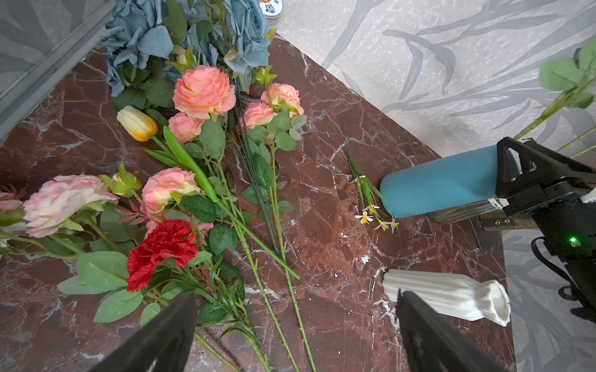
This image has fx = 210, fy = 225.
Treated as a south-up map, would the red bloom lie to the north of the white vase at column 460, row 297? no
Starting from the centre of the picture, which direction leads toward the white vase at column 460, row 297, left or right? right
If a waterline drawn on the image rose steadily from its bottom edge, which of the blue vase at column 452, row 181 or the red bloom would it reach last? the blue vase
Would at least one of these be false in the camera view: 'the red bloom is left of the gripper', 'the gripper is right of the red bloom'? no
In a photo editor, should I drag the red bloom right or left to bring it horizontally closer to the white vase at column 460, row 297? right
